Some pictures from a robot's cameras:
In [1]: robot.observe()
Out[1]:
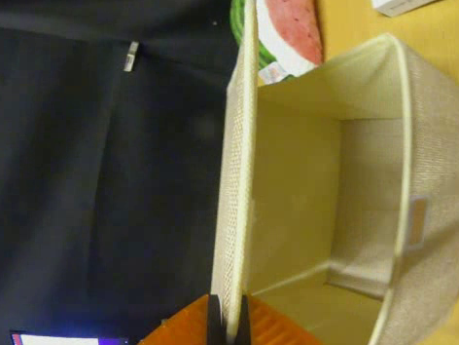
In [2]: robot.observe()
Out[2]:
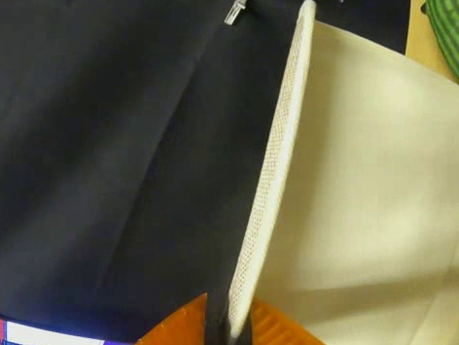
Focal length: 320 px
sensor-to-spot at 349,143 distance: 17.1 cm
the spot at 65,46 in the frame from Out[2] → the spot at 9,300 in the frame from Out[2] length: 76.1 cm
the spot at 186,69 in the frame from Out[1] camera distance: 108.0 cm
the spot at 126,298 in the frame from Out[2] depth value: 76.1 cm
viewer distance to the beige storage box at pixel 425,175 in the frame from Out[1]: 17.6 cm
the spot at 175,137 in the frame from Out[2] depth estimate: 77.4 cm
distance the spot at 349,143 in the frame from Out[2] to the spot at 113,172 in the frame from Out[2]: 65.2 cm
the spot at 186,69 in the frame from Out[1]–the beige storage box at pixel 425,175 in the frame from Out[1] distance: 103.8 cm
